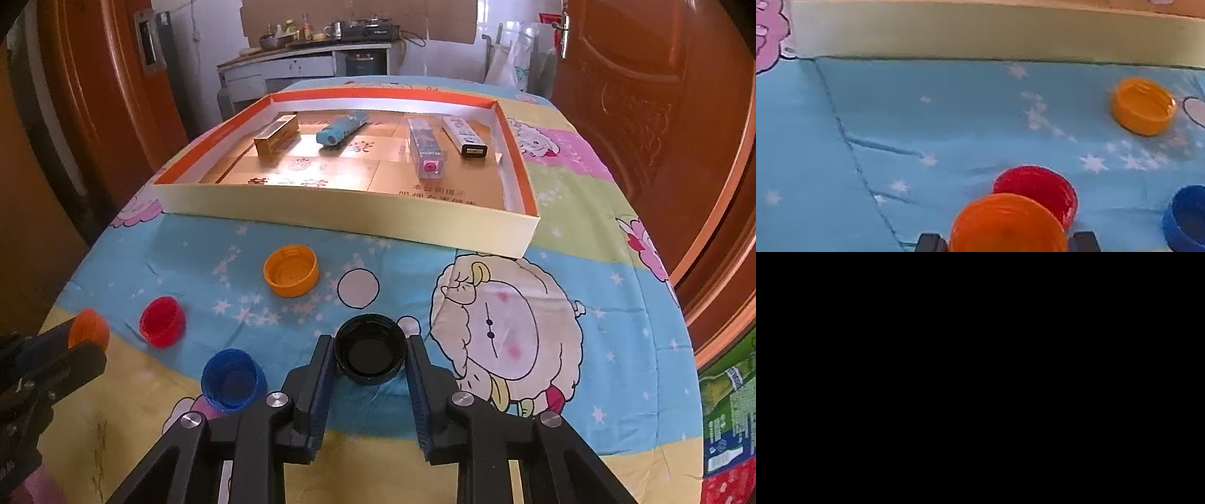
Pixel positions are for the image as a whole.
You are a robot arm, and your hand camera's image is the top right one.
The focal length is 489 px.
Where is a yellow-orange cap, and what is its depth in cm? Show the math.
Position in the image: (1141, 105)
Endpoints: (1113, 88), (1170, 126)
Size in the image = sqrt((1170 - 1113)^2 + (126 - 88)^2) = 69 px
Actual size ≈ 3.1 cm
Depth = focal length * actual size / size in the image = 489 * 3.1 / 69 = 22.0 cm
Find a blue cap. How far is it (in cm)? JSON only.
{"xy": [1201, 222], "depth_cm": 18.2}
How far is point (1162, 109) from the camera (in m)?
0.225
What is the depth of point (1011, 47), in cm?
24.0
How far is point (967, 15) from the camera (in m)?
0.223
